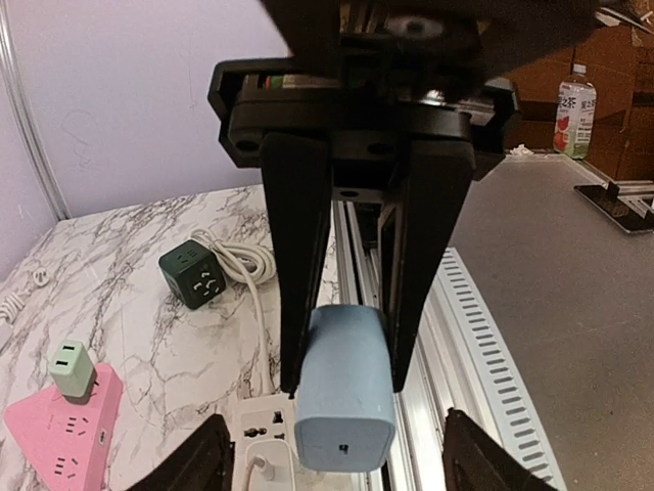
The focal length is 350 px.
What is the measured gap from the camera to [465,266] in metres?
0.40

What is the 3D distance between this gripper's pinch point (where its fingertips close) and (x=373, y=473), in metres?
0.17

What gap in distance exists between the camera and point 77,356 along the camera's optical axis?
0.23m

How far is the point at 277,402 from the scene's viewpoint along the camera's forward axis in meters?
0.24

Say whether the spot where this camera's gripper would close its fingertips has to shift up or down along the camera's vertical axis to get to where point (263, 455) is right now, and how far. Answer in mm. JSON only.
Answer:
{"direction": "down", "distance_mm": 61}

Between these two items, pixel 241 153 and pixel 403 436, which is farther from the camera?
pixel 403 436

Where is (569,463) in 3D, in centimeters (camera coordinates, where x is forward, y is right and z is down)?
(18.8, 18.2, 16.2)

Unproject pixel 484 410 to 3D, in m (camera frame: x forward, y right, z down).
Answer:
(0.244, 0.124, 0.129)

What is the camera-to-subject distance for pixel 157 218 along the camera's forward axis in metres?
0.60

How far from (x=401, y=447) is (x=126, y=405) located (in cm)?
25.8

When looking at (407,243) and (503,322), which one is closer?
(407,243)

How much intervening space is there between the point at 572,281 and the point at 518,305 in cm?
9.3

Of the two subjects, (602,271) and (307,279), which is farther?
(602,271)

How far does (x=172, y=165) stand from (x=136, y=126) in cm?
12.1

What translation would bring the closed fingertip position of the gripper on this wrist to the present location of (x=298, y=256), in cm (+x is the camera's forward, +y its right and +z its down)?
(0.4, -1.1, -5.2)

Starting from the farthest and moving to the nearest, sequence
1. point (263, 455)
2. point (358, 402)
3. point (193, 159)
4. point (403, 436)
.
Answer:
point (193, 159) → point (403, 436) → point (263, 455) → point (358, 402)

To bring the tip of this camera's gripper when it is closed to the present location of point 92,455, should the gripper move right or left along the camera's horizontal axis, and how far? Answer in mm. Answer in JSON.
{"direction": "left", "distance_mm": 201}

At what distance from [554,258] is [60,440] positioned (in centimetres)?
57.4

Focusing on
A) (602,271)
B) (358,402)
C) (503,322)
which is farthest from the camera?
(602,271)

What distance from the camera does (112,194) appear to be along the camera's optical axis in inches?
27.82

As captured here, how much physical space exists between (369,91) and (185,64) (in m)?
0.64

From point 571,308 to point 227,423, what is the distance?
36.7cm

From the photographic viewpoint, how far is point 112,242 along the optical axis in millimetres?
548

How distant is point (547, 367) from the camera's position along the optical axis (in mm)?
265

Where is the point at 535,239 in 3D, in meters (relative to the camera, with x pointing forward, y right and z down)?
(0.422, 0.280, -0.018)

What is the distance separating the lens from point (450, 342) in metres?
0.31

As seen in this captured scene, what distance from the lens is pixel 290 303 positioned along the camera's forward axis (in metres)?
0.10
